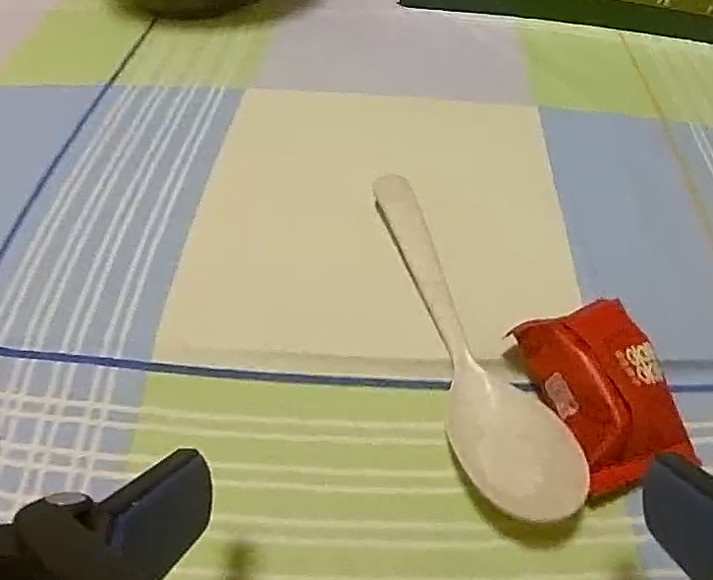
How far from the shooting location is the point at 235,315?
9.63 inches

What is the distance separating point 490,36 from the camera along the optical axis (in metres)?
0.409

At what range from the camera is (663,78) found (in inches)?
15.43

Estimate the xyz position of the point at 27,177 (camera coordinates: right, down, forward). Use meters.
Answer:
(-0.143, -0.048, 0.293)

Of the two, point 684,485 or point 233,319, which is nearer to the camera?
point 684,485

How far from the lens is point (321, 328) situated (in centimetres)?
24.3

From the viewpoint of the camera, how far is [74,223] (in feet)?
0.899

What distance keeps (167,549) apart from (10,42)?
36.7 cm

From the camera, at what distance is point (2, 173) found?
0.294 m

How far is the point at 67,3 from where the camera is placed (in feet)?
1.370

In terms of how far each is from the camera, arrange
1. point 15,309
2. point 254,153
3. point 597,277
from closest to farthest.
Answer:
1. point 15,309
2. point 597,277
3. point 254,153

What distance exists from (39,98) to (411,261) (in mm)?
212

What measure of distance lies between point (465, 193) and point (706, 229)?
0.353ft

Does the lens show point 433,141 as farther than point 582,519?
Yes

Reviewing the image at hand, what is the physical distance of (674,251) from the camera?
11.00 inches

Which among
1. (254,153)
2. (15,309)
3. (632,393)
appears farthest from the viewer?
(254,153)

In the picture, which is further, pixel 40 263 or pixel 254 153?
pixel 254 153

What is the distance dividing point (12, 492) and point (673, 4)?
1.478 feet

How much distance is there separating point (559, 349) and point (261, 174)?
14.6 centimetres

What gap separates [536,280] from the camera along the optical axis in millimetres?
264

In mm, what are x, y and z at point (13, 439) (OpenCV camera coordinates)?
(-105, 45, 204)

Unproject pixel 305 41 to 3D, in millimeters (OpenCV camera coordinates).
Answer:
(-30, -136, 389)

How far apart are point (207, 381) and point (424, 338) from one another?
2.84 inches
